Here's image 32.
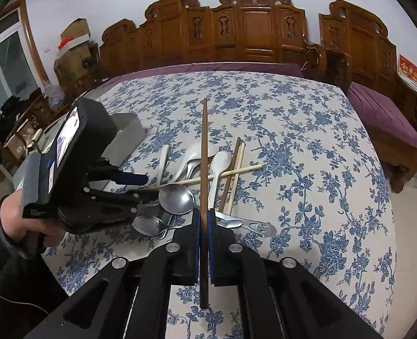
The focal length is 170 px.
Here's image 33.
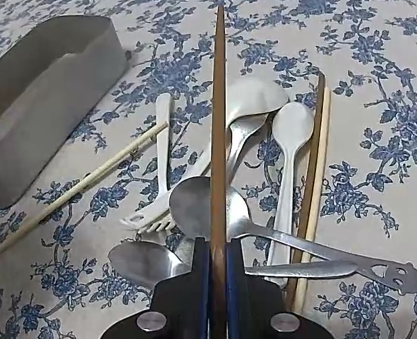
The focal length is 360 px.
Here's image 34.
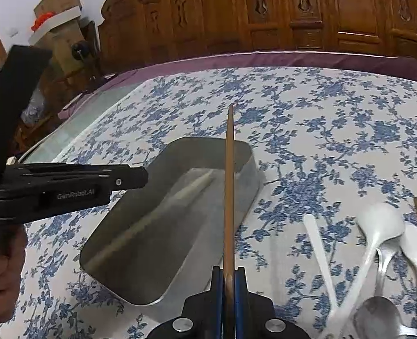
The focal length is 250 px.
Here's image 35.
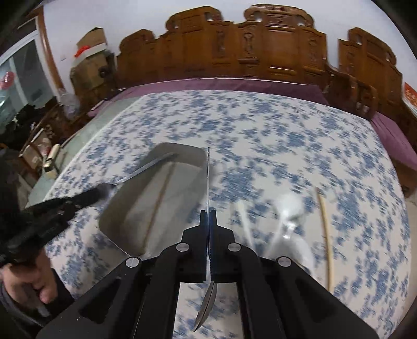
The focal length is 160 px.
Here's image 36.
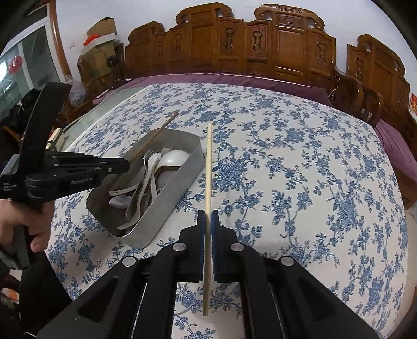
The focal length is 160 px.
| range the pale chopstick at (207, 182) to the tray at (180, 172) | 10 cm |
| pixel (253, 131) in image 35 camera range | 38 cm |
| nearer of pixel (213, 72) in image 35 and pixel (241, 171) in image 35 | Pixel (241, 171) in image 35 |
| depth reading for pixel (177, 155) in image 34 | 35 cm |
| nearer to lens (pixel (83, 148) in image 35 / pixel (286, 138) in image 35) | Pixel (286, 138) in image 35 |
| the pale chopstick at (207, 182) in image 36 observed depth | 14 cm |
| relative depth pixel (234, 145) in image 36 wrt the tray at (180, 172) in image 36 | 10 cm |
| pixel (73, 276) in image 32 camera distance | 17 cm |
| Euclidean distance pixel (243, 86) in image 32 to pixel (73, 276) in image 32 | 62 cm |
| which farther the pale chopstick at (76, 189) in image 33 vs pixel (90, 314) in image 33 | The pale chopstick at (76, 189) in image 33 |
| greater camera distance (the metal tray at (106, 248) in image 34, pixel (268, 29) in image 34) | Pixel (268, 29) in image 34 |
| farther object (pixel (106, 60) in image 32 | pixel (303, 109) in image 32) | Pixel (106, 60) in image 32 |
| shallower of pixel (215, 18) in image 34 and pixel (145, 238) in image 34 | Pixel (145, 238) in image 34 |
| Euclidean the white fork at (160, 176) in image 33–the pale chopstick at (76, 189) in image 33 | 7 cm |
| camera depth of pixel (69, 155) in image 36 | 15 cm |
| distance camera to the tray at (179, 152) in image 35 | 32 cm |
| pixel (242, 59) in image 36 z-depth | 96 cm |
